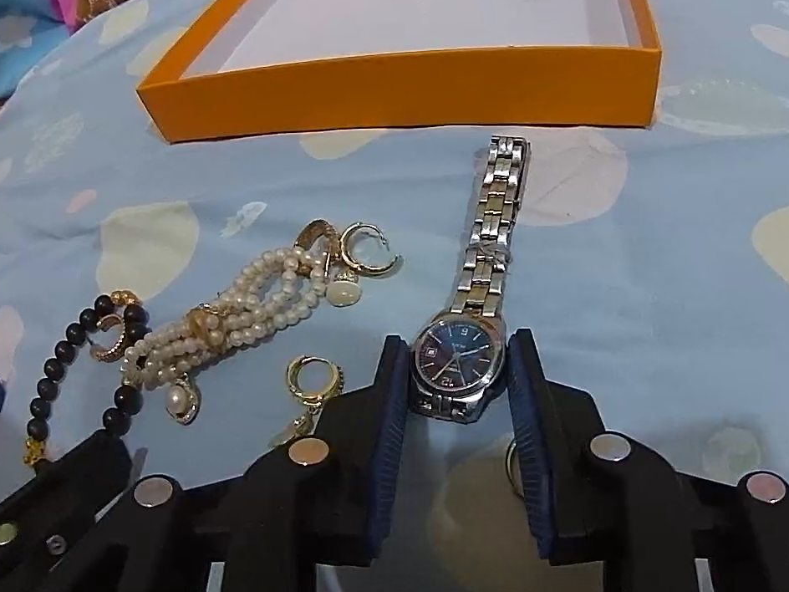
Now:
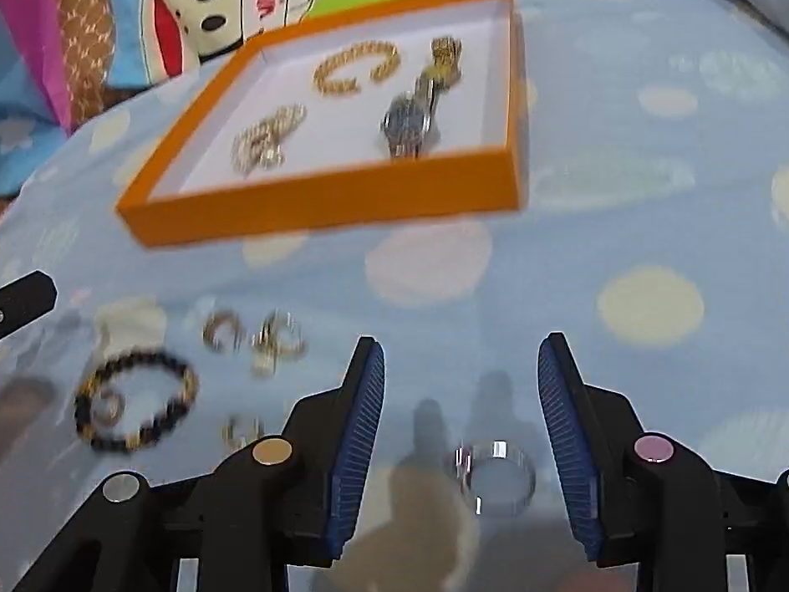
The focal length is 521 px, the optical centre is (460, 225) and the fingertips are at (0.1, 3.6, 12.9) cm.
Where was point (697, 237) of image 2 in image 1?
out of view
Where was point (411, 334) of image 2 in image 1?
[539, 257]
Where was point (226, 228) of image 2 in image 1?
[280, 120]
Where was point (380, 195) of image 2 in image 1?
[483, 89]
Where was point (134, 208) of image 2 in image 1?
[162, 89]
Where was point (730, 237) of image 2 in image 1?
out of view
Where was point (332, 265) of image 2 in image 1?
[424, 170]
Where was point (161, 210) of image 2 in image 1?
[197, 92]
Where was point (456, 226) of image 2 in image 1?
[577, 136]
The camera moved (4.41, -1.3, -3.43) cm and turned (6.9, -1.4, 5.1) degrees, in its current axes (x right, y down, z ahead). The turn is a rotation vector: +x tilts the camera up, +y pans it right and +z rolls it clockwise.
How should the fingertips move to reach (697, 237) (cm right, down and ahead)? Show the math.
Match in image 1: out of view, so can't triangulate
Estimated depth ~ 17.6 cm
Right of the camera ~ 8.6 cm
Down from the camera ~ 0.4 cm
From the fingertips = (right, down, depth) - fingertips = (8.6, 0.4, 17.6) - (0.1, 3.6, 12.9) = (8.5, -3.2, 4.7) cm
Would the fingertips close on that exact spot? no
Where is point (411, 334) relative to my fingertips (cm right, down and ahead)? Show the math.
Match in image 1: (539, 257)
Lens distortion: small
Corrected for the turn = (539, 257) rotated by (-6.9, 1.4, -5.1) degrees = (559, 313)
Shift in x = 559 - 411 = 148 px
Pixels from centre = 559 - 460 = 99 px
Depth = (focal length * move right - pixels from centre * move ahead) / shift = (521 * 4.41 - 99 * (-3.43)) / 148 = (2297.61 - (-339.57)) / 148 = 2637.18 / 148 = 17.8 cm
Right of the camera = (x - centre x) * depth / focal length = (411 - 460) * 17.8 / 521 = -1.7 cm
Down from the camera = (y - centre y) * depth / focal length = (334 - 225) * 17.8 / 521 = 3.7 cm
From the fingertips = (right, down, depth) - fingertips = (-1.7, 3.7, 17.8) - (0.1, 3.6, 12.9) = (-1.8, 0.1, 4.9) cm
Would the fingertips close on that exact spot? no
